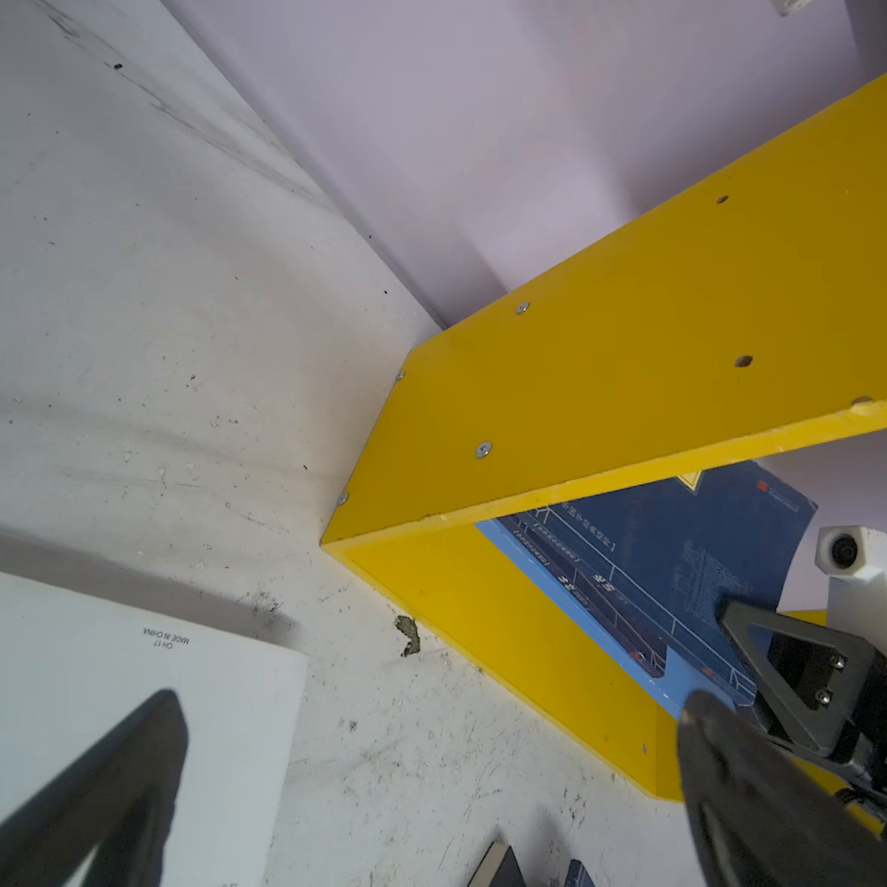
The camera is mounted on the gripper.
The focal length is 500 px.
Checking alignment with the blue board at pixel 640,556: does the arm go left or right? Right
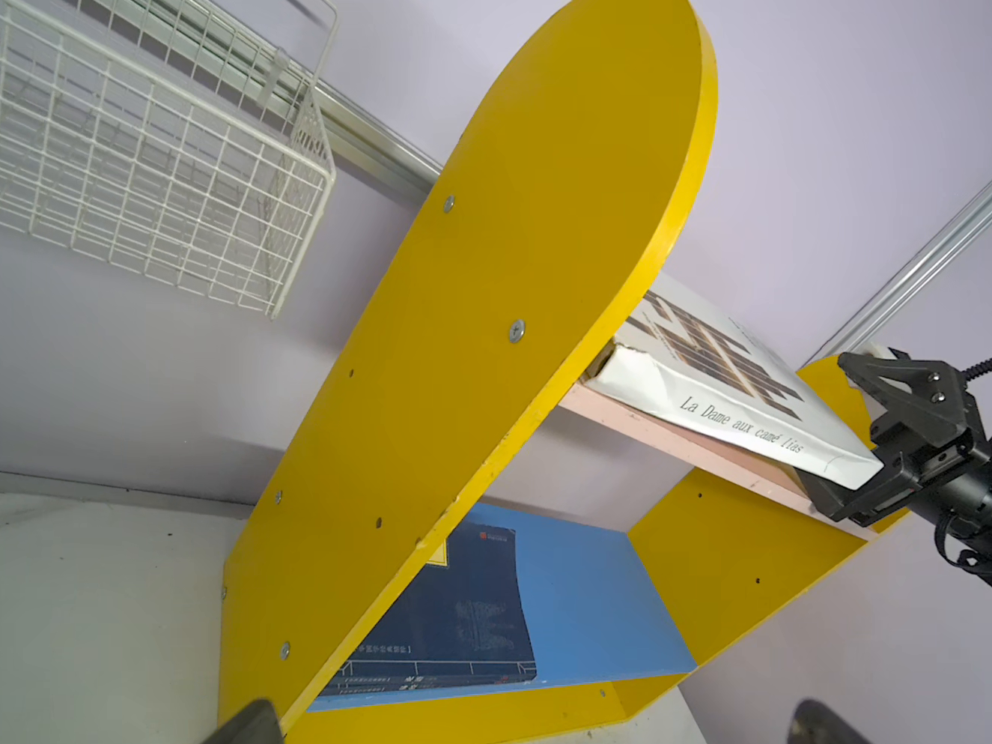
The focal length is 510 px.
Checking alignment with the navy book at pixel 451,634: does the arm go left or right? Left
